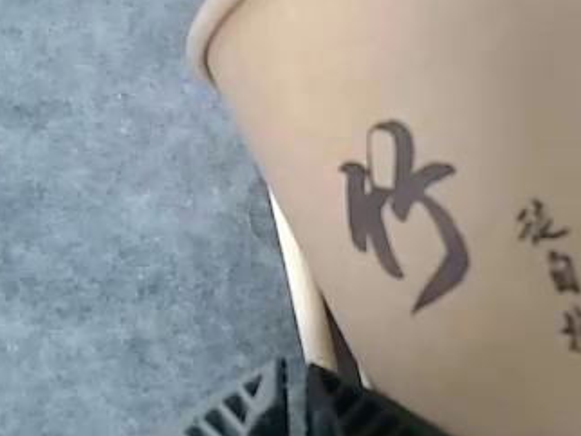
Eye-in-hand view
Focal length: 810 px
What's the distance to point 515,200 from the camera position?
About 8.6 centimeters.
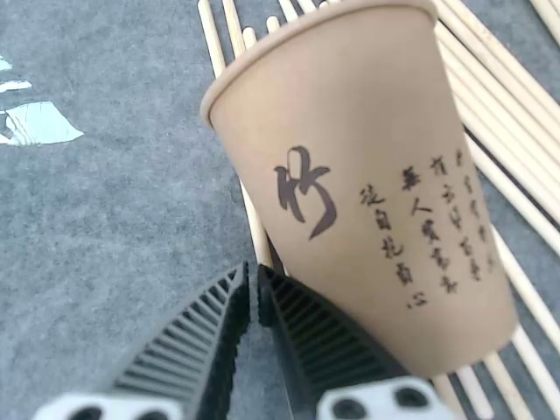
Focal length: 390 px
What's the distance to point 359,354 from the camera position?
About 8.2 centimeters.
